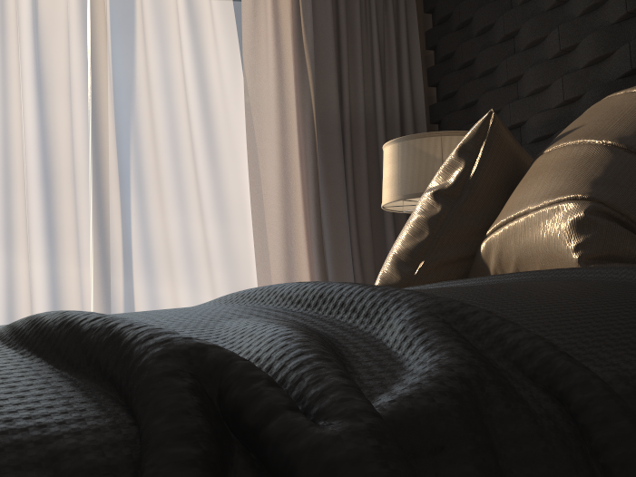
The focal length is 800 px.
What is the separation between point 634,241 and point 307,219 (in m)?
2.83

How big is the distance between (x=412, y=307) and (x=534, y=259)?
0.90m

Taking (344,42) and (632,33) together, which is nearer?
(632,33)

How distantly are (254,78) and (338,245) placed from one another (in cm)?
88

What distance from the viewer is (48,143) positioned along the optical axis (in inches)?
134

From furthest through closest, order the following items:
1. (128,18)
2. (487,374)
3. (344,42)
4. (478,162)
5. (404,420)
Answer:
(344,42) > (128,18) > (478,162) > (487,374) > (404,420)

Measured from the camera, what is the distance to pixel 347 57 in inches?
159

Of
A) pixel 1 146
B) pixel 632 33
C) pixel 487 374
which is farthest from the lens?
pixel 1 146

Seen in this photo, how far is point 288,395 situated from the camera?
0.29 m

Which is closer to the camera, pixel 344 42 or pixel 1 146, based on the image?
pixel 1 146

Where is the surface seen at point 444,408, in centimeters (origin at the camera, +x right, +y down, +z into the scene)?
(5, 6, 30)

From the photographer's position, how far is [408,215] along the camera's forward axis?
4139mm

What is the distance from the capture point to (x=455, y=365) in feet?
1.07

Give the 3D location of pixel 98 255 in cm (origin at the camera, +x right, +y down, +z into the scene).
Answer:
(-91, 7, 350)

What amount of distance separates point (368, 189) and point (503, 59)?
96 cm

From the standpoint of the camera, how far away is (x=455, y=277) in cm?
157

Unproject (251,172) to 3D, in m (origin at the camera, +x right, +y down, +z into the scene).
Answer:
(-0.30, -0.31, 3.79)

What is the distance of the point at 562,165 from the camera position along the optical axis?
4.15 feet

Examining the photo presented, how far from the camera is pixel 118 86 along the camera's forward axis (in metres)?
3.62

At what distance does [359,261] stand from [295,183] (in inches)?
19.1

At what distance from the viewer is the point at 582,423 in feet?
1.03

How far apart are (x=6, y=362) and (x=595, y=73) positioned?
109 inches
